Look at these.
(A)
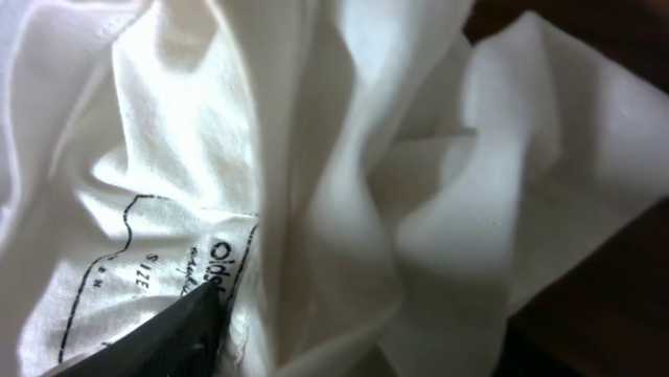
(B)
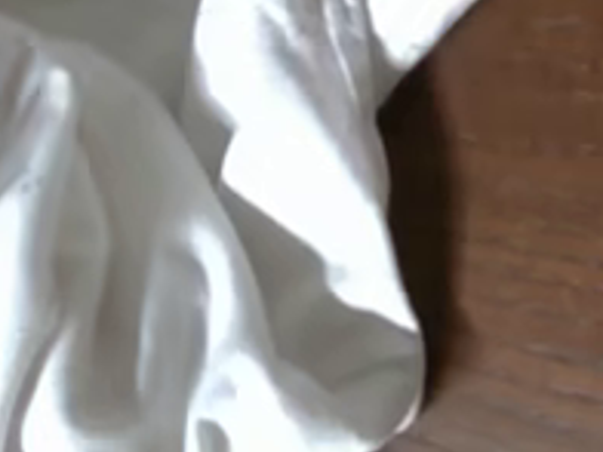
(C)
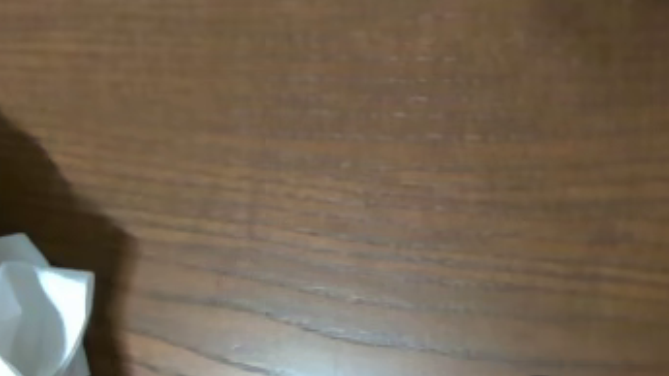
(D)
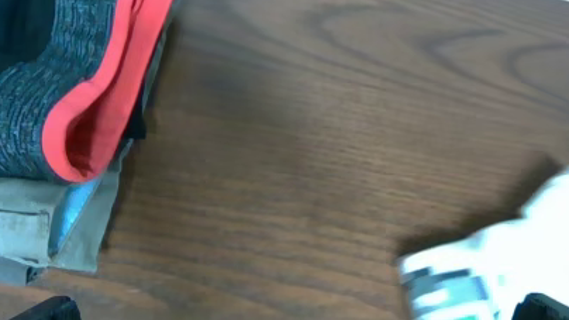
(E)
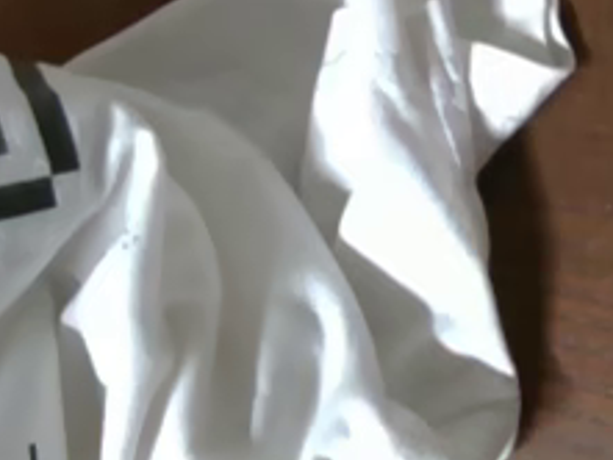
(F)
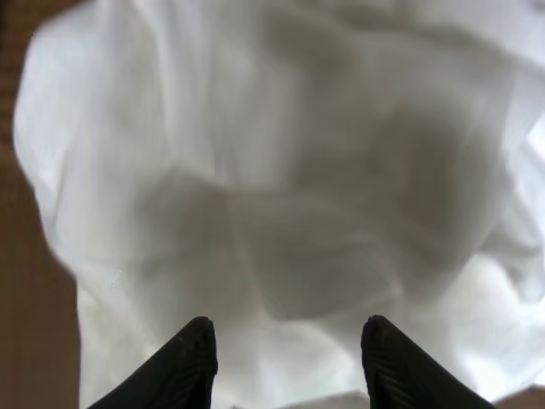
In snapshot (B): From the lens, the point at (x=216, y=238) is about twenty centimetres away.
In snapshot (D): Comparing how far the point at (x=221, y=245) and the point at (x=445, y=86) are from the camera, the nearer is the point at (x=221, y=245).
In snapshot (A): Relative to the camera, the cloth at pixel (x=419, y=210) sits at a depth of nine centimetres.
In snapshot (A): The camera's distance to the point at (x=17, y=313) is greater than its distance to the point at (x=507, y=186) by four centimetres.
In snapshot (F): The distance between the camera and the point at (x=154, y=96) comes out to seventeen centimetres.
